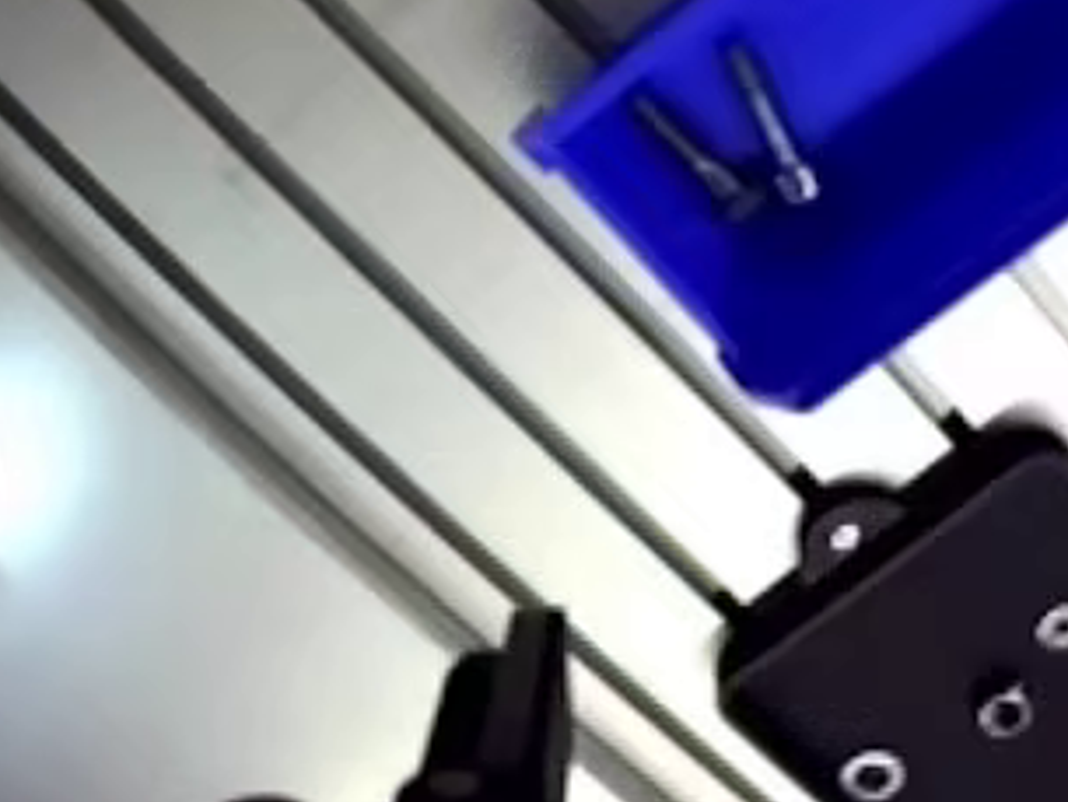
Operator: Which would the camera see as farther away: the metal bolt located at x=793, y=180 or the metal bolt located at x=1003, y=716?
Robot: the metal bolt located at x=1003, y=716
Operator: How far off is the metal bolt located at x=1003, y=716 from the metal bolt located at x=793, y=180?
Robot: ~20.7 centimeters
